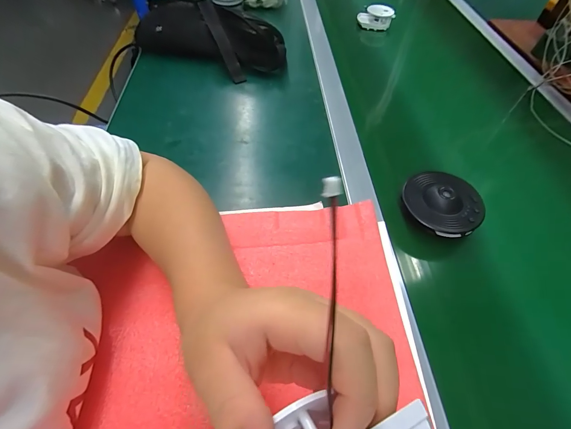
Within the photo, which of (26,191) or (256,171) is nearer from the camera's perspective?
(26,191)

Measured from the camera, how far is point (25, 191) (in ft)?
0.60

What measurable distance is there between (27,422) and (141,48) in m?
0.65

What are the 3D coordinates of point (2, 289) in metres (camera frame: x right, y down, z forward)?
(-0.167, 0.044, 0.181)

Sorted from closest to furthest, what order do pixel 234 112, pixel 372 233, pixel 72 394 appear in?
pixel 72 394 < pixel 372 233 < pixel 234 112

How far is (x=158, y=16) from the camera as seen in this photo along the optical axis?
0.59m

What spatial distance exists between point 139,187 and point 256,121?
0.26 metres

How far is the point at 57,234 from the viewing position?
0.683 feet

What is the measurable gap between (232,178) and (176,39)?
15.21 inches

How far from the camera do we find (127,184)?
25.4 cm

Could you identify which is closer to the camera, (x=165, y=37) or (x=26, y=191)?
(x=26, y=191)

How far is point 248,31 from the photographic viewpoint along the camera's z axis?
565 millimetres

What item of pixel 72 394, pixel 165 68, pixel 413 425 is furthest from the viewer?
pixel 165 68

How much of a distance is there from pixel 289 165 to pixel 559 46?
0.66 m

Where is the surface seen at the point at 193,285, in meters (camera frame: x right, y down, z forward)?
(-0.056, 0.043, 0.183)

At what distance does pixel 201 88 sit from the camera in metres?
0.56

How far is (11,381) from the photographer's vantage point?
177 mm

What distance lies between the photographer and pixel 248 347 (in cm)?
12.7

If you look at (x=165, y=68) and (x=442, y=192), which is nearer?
(x=442, y=192)

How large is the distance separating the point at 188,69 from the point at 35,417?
0.57 meters

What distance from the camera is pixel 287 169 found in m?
0.42

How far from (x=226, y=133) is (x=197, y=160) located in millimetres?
69

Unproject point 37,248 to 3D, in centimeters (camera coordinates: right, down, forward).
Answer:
(-16.3, 2.3, 20.2)
